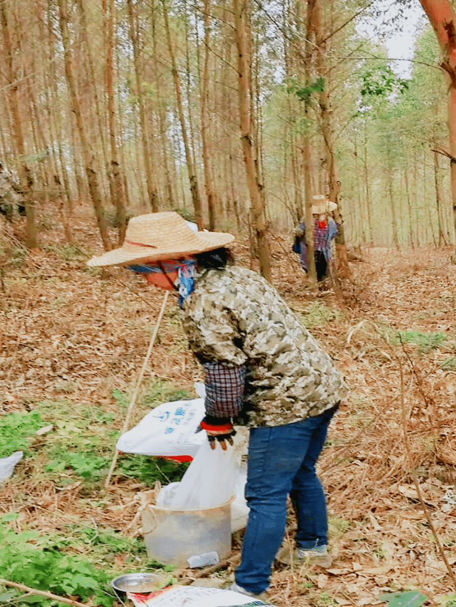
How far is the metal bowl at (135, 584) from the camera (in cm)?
271.7
